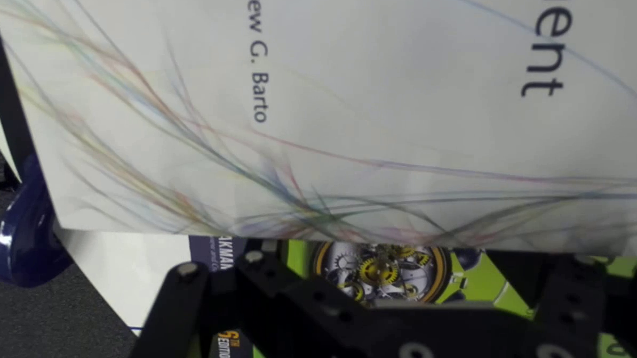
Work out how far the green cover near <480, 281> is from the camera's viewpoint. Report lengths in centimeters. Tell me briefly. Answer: The depth of the green cover near <480, 281> is 17.4 centimeters.
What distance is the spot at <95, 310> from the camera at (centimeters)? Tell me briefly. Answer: The distance from the camera to the spot at <95, 310> is 133.2 centimeters.
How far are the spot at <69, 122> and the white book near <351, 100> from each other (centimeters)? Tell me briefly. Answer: The Euclidean distance from the spot at <69, 122> to the white book near <351, 100> measures 8.5 centimeters.
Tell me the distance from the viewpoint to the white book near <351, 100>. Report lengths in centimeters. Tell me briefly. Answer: The depth of the white book near <351, 100> is 10.1 centimeters.
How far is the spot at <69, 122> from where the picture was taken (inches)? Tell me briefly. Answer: The distance from the camera to the spot at <69, 122> is 4.3 inches.
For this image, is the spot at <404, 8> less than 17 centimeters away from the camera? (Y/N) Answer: Y
